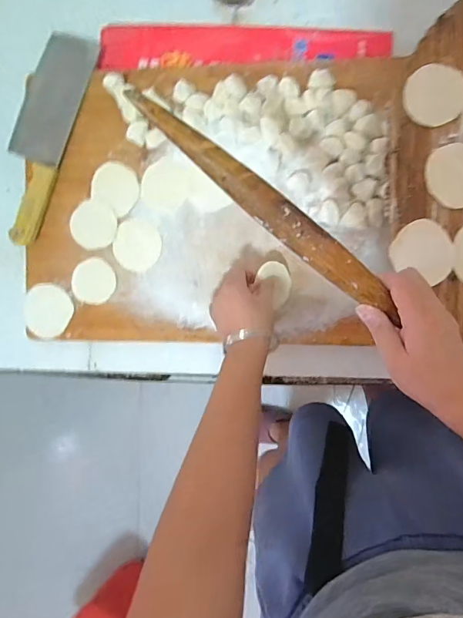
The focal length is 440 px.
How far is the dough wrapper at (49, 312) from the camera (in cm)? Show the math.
Edges: (46, 283), (46, 340)
Physical span ≈ 8.0 cm
Apparent span = 340 - 283 = 57 px
Depth = focal length * physical span / apparent span = 440 * 8.0 / 57 = 61.8 cm
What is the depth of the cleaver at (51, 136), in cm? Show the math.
Edges: (81, 36), (10, 240)
Physical span ≈ 28.9 cm
Apparent span = sqrt((81 - 10)^2 + (240 - 36)^2) = 216 px
Depth = focal length * physical span / apparent span = 440 * 28.9 / 216 = 58.9 cm
